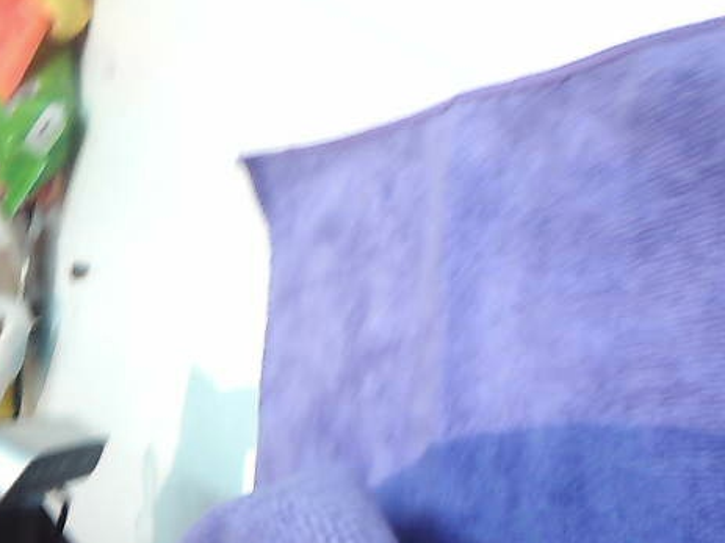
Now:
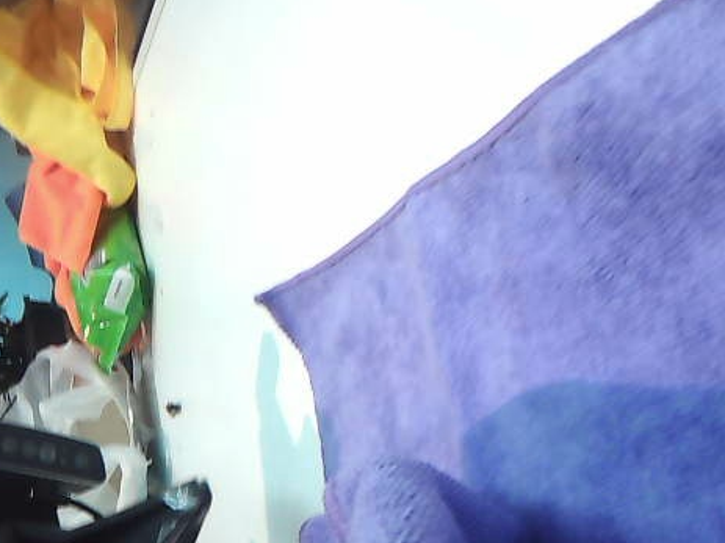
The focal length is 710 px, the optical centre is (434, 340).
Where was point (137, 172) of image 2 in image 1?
[93, 8]
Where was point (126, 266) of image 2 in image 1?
[59, 106]
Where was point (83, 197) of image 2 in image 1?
[26, 19]
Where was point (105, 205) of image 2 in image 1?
[49, 35]
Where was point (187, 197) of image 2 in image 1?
[153, 51]
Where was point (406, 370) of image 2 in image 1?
[397, 269]
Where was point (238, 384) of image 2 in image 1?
[173, 258]
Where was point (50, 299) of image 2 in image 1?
out of view
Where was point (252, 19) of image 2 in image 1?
out of view
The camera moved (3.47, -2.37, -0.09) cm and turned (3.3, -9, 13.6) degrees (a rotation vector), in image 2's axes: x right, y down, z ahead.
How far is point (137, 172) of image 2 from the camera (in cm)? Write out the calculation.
Match in image 1: (93, 8)
Lens distortion: small
Without the rotation = (93, 8) rotated by (-3.3, 9, -13.6) degrees = (170, 144)
Parallax in x = 170 - 137 = 33 px
Pixels from centre = 170 - 434 = -264 px
Depth = (focal length × move right - pixels from centre × move ahead) / parallax = (710 × 3.47 - (-264) × (-0.09)) / 33 = (2463.7 - 23.76) / 33 = 2439.94 / 33 = 73.9 cm
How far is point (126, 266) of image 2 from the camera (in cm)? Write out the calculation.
Match in image 1: (59, 106)
Lens distortion: small
Without the rotation = (59, 106) rotated by (-3.3, 9, -13.6) degrees = (160, 239)
Parallax in x = 160 - 126 = 34 px
Pixels from centre = 160 - 434 = -274 px
Depth = (focal length × move right - pixels from centre × move ahead) / parallax = (710 × 3.47 - (-274) × (-0.09)) / 34 = (2463.7 - 24.66) / 34 = 2439.04 / 34 = 71.7 cm
